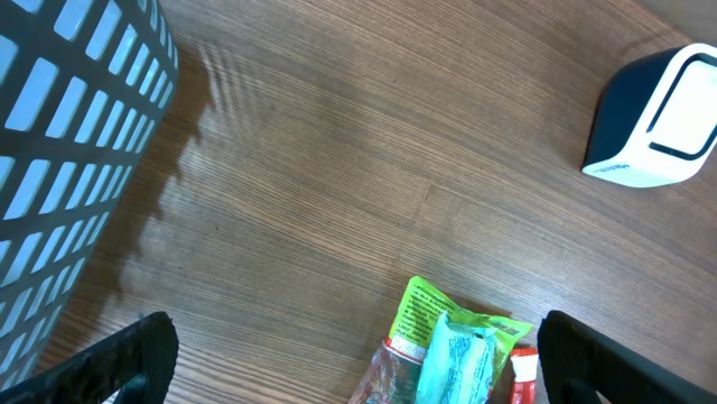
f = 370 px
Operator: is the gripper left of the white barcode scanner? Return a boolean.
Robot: True
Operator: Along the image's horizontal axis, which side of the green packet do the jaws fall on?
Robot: Left
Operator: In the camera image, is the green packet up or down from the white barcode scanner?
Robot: Down
